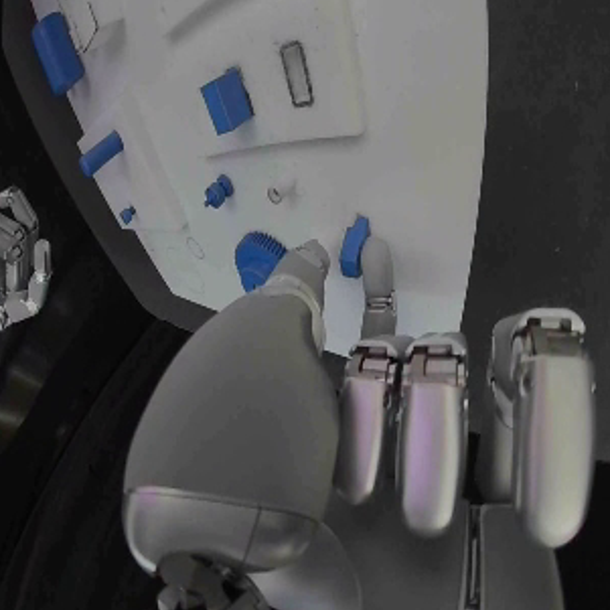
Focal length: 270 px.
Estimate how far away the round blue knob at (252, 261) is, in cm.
18.9
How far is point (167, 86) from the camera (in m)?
0.141
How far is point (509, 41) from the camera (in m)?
0.066
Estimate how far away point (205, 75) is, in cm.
11.9
